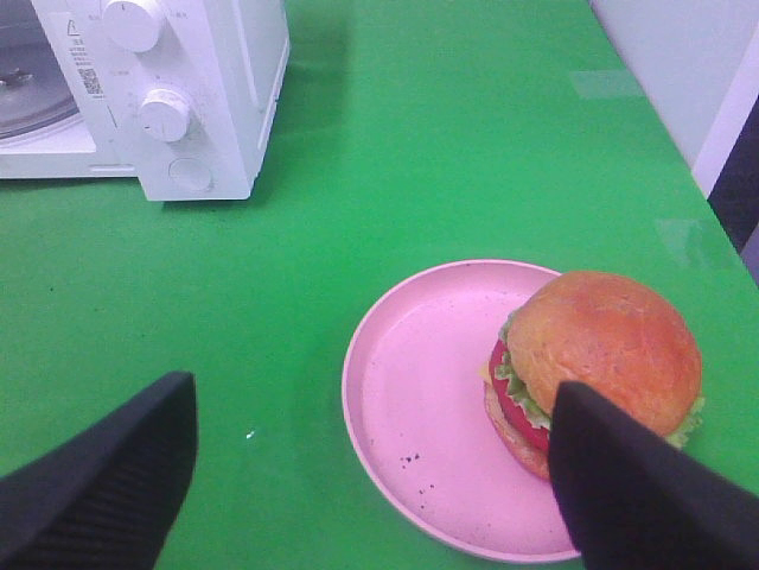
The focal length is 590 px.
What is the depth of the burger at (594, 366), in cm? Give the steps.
True span ≈ 12.2 cm
Edge pixels: (485, 393), (695, 342)
Span in the image = √((695 - 485)² + (393 - 342)²) = 216 px
Distance from the camera = focal length × true span / span in the image = 590 × 12.2 / 216 = 33.3 cm
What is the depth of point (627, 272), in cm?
47.3
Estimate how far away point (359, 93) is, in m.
0.660
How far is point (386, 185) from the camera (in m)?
0.553
